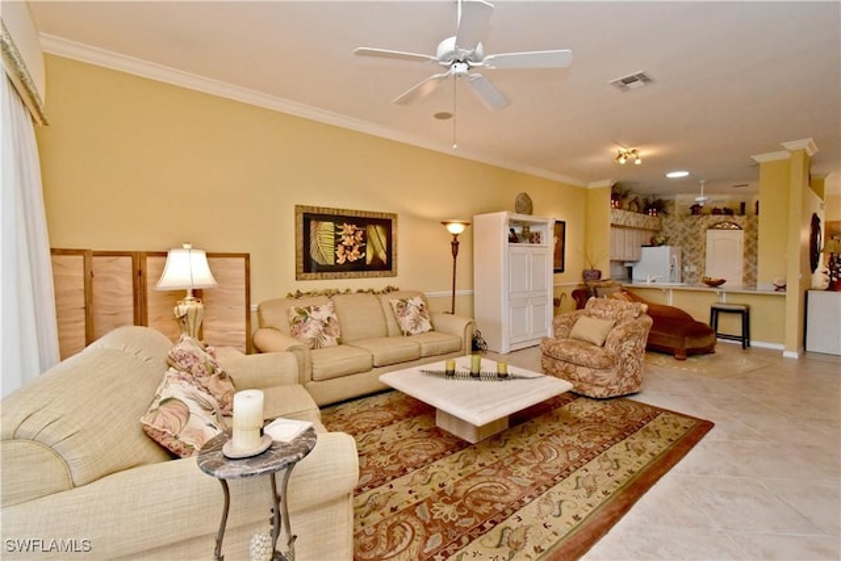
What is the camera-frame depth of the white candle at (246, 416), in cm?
110.6
